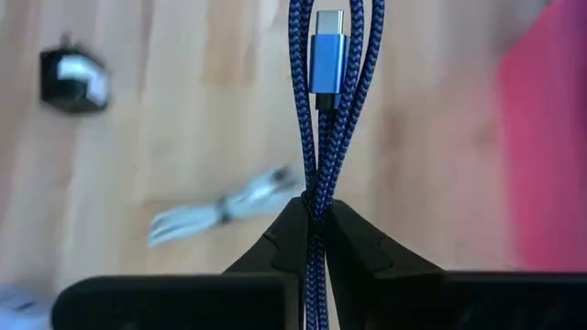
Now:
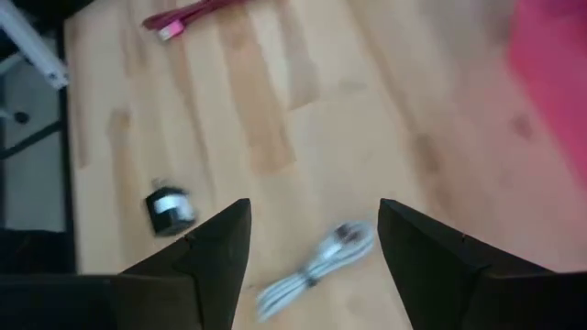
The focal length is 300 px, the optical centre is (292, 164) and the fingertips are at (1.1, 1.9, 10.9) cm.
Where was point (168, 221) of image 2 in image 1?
[69, 92]
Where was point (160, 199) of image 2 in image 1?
[67, 60]
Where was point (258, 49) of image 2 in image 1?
out of view
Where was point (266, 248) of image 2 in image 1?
[186, 167]
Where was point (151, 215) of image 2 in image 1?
[45, 76]
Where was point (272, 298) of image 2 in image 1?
[171, 223]
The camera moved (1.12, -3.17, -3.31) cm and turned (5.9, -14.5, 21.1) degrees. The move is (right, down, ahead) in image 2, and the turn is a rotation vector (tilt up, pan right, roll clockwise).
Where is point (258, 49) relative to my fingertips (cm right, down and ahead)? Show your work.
Match in image 1: out of view, so can't triangulate
Depth ≈ 30.6 cm
Right of the camera = (x - centre x) · depth / focal length = (258 - 292) · 30.6 / 300 = -3.5 cm
Down from the camera = (y - centre y) · depth / focal length = (49 - 164) · 30.6 / 300 = -11.7 cm
From the fingertips = (right, down, depth) - fingertips = (-3.5, -11.7, 30.6) - (1.1, 1.9, 10.9) = (-4.6, -13.6, 19.7) cm
Between the fingers? no
